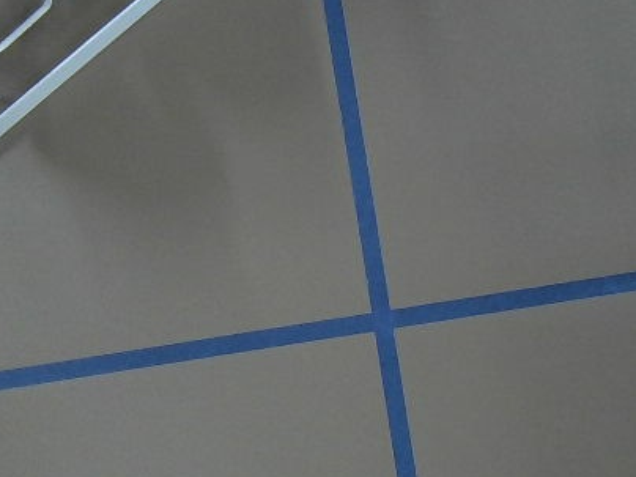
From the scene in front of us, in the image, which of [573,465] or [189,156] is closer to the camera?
[573,465]

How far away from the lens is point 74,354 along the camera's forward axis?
396mm

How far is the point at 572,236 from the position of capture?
374 mm

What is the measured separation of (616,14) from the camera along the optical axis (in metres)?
0.383

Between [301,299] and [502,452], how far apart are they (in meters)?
0.131

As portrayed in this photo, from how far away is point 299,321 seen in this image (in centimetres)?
38.5

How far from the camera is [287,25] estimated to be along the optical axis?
0.401 meters

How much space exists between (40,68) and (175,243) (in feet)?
0.392

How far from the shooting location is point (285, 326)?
38.5 centimetres

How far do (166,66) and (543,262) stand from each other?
0.226 meters

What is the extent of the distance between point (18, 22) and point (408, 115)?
8.46 inches

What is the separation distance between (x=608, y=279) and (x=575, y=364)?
4.8 cm

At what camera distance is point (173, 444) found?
386 millimetres

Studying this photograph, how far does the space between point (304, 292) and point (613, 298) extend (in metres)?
0.161

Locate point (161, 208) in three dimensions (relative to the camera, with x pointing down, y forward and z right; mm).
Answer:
(-16, 398, -83)

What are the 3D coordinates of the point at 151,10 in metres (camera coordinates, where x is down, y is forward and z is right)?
(-0.122, 0.409, -0.089)

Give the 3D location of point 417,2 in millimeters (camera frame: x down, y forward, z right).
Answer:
(-126, 395, 54)

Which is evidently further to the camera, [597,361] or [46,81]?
[46,81]

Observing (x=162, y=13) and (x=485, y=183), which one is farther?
(x=162, y=13)

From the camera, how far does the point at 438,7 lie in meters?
0.393

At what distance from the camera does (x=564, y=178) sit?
377 millimetres
